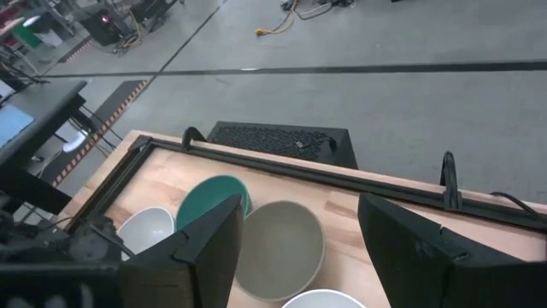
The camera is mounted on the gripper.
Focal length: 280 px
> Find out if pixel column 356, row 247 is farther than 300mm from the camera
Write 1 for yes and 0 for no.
1
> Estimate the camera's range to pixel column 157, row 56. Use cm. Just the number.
367.2
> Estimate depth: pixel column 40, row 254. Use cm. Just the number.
27.5
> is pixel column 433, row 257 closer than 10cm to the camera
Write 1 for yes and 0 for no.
1
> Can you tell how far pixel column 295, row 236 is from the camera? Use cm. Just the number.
44.8
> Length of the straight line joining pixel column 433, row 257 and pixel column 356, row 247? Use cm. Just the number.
40.5
